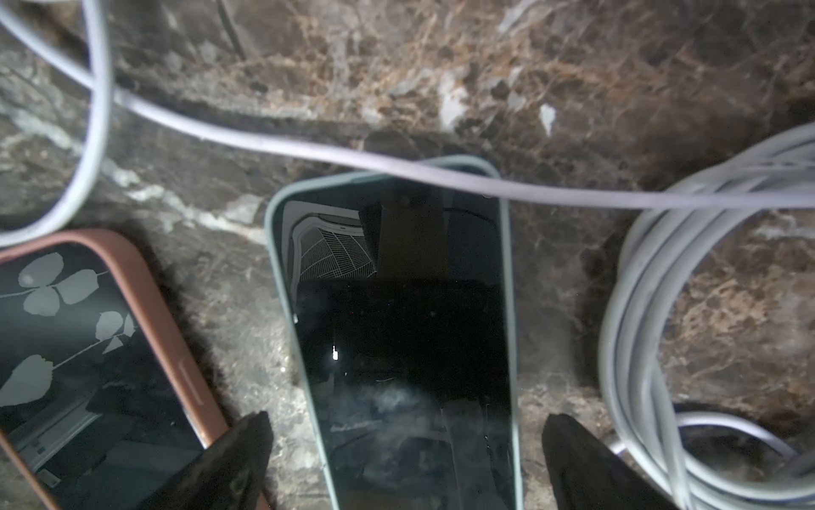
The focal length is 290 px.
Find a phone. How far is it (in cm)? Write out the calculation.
Location: (392, 264)
Edges: (293, 349), (515, 336)
Apparent span = √((515 - 293)² + (349 - 336)²) = 222 px
Actual span ≈ 7.9 cm
Distance = focal length · actual span / apparent span = 290 · 7.9 / 222 = 10.3 cm
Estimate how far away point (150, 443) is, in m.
0.110
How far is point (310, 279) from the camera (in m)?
0.098
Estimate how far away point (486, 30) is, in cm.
8.4
